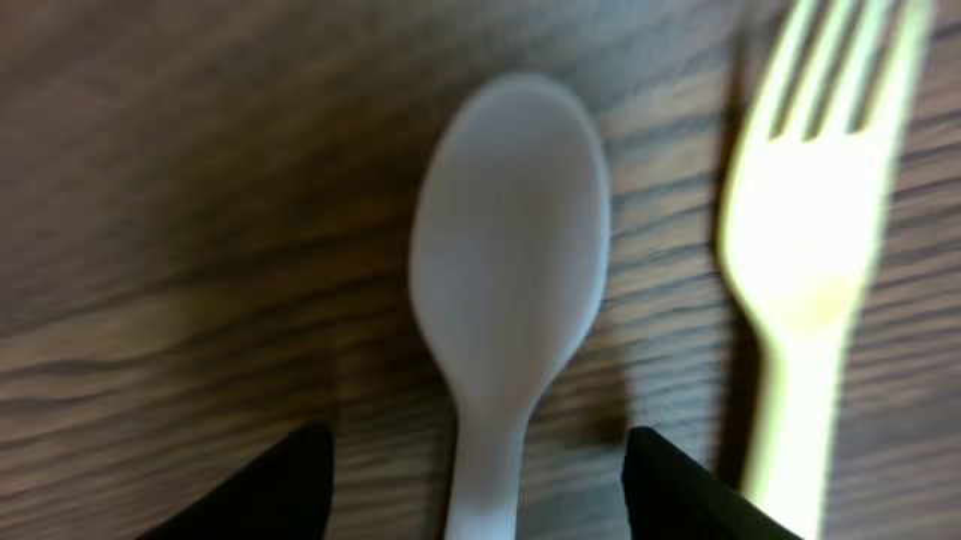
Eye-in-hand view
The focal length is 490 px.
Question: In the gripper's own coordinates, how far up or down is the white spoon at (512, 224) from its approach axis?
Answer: Up: 4.3 centimeters.

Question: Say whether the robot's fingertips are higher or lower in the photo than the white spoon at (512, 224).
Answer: Lower.

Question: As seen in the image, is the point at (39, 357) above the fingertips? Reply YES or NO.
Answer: YES.

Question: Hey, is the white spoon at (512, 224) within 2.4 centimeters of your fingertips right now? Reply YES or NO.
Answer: NO.

